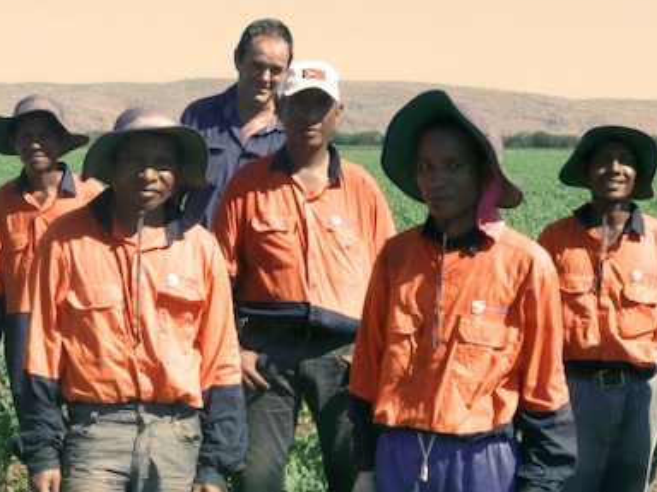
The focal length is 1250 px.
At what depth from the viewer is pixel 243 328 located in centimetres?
609

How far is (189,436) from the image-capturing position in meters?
4.88

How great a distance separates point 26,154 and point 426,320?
10.8 feet

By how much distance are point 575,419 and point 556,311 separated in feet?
4.96

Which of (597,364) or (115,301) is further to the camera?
(597,364)

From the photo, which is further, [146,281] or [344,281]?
[344,281]

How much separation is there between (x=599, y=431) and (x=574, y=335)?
0.46m

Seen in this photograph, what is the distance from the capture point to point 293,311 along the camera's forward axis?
5.93 metres

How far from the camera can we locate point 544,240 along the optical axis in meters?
6.12

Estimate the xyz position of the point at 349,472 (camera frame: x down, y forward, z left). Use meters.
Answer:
(1.12, 6.15, -0.11)

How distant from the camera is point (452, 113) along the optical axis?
4389 millimetres

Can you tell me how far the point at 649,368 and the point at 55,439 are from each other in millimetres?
2772

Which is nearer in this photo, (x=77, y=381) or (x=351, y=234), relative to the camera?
(x=77, y=381)

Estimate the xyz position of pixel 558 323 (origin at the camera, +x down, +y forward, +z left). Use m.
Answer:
(0.28, 4.52, -0.81)

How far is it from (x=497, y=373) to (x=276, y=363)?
175 cm

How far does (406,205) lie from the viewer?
33.4 m

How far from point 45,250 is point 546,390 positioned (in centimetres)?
196

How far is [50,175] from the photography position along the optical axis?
23.4ft

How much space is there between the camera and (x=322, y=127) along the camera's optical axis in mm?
5873

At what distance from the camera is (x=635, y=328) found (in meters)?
5.82

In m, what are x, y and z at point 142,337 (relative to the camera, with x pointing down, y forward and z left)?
(0.35, 4.76, 0.71)
